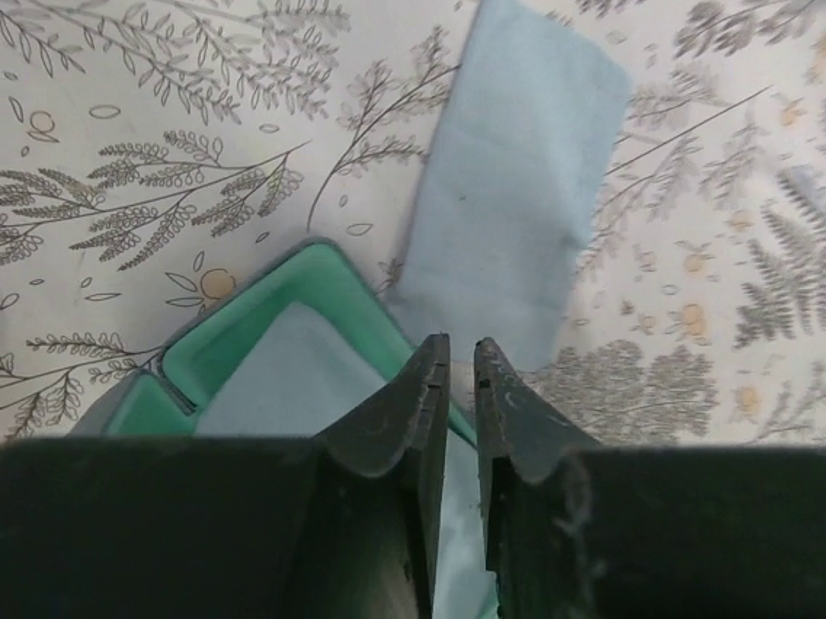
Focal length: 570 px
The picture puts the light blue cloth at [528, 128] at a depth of 8.7 inches.
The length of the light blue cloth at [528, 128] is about 5.4 inches.
